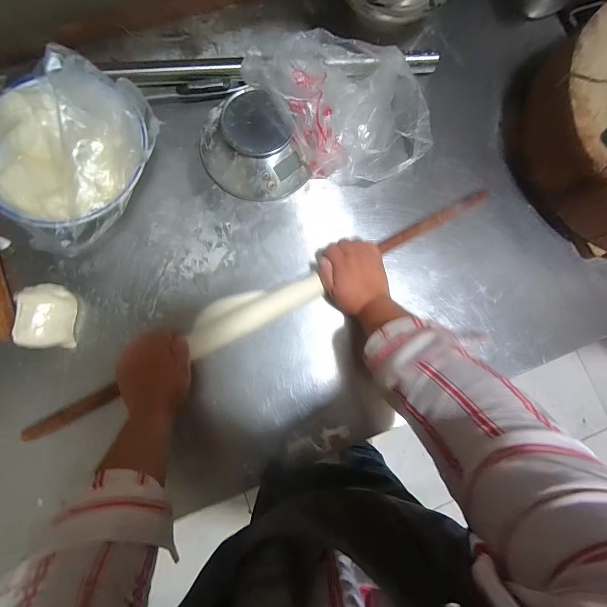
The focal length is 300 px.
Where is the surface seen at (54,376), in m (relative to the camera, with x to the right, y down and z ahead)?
(-0.369, 0.108, 0.451)

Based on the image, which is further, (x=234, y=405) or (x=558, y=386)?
(x=558, y=386)

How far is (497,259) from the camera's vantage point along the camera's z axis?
50.5 cm

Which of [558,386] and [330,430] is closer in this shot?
[330,430]

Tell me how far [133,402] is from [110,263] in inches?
8.82

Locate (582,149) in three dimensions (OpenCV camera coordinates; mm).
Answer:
(390, -215, 426)

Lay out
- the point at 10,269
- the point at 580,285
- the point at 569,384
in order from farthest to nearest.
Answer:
the point at 569,384 > the point at 580,285 > the point at 10,269

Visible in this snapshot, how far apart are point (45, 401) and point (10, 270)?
0.680ft

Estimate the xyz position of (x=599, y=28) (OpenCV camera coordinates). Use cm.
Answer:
(43.1, -40.2, 44.4)

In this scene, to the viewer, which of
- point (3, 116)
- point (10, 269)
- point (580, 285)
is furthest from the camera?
point (580, 285)

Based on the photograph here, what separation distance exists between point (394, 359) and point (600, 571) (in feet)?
0.69

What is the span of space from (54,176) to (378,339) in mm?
463

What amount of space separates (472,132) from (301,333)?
47.4 cm

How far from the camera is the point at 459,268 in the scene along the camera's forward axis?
50.0 cm

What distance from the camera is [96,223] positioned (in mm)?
394

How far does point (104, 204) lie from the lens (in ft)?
1.28

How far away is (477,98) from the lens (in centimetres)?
55.8

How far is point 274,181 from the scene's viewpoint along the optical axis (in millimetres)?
480

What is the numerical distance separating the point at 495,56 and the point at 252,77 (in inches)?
18.25

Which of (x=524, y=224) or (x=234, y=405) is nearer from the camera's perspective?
(x=234, y=405)

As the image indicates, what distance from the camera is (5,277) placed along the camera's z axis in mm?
459

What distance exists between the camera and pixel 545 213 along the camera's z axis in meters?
0.52

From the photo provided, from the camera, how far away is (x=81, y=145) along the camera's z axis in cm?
36.5
